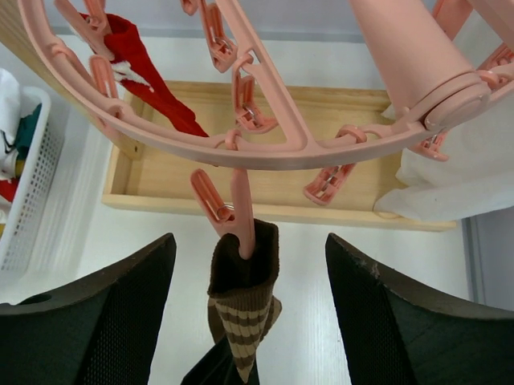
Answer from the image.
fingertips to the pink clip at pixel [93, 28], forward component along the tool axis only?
151 millimetres from the fingertips.

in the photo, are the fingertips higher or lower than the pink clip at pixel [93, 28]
In the photo, the fingertips appear lower than the pink clip at pixel [93, 28].

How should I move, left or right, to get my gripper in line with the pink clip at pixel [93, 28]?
Confirmed: left.

